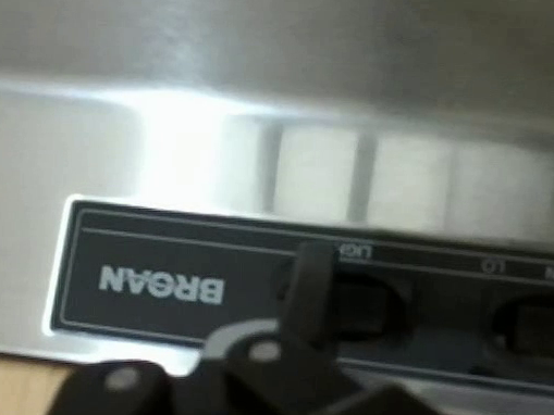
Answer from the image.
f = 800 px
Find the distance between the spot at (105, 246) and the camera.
It's about 19.1 centimetres away.
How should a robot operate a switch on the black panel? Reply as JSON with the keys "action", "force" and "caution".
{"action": "press the switch with a closed fingertip", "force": "gentle", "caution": "avoid scratching the shiny metal around the panel"}
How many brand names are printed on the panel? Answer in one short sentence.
There is one brand name on the panel.
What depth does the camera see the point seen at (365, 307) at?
Looks like 17.0 centimetres.
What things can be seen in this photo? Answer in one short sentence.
A shiny metal surface, a black control panel with switches, part of a dark gripper, and a bit of light wood-coloured surface are in view.
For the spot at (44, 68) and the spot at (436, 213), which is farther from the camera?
The spot at (44, 68), by depth.
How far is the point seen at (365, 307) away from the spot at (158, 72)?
I'd say 7.0 centimetres.
